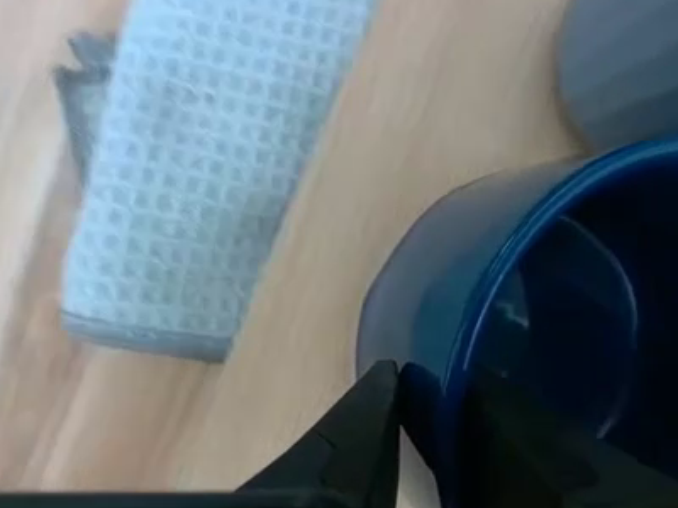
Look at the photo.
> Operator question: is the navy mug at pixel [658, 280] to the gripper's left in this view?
no
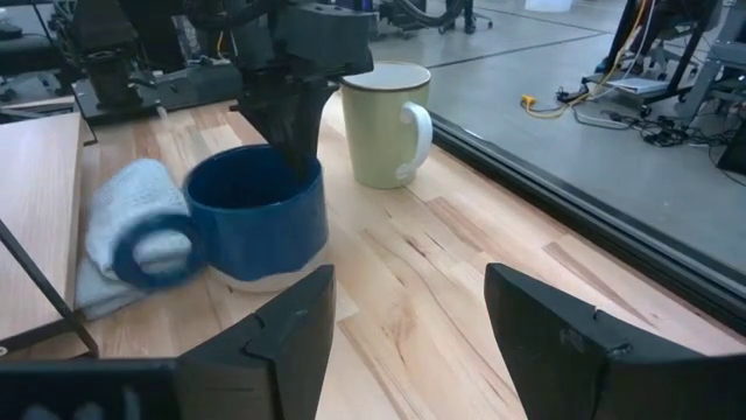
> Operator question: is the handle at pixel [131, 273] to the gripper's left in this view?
yes
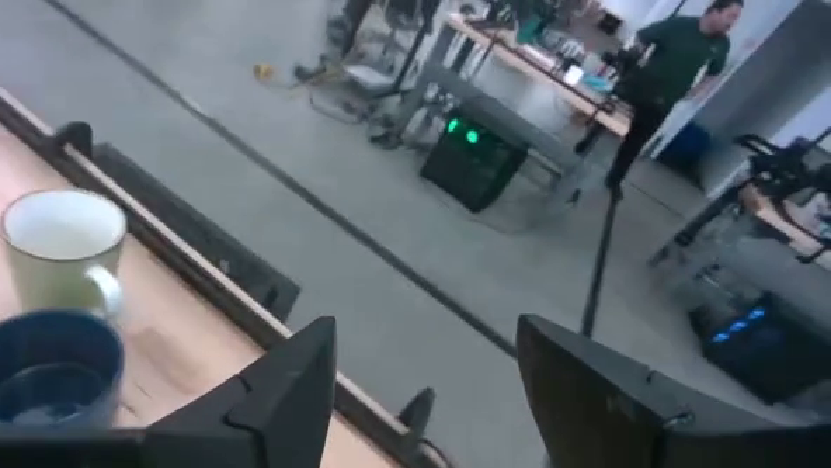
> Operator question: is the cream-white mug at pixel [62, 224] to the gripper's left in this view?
yes
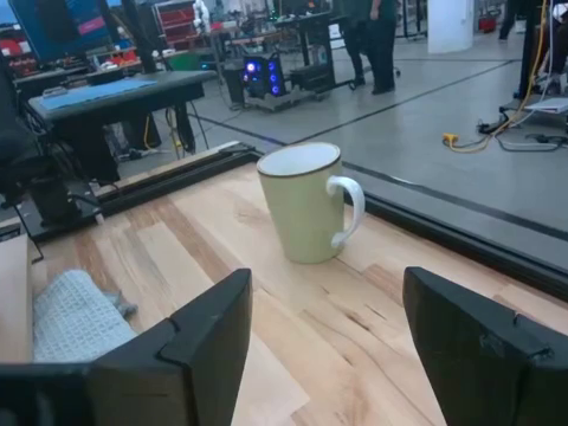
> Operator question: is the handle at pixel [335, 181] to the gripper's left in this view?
no
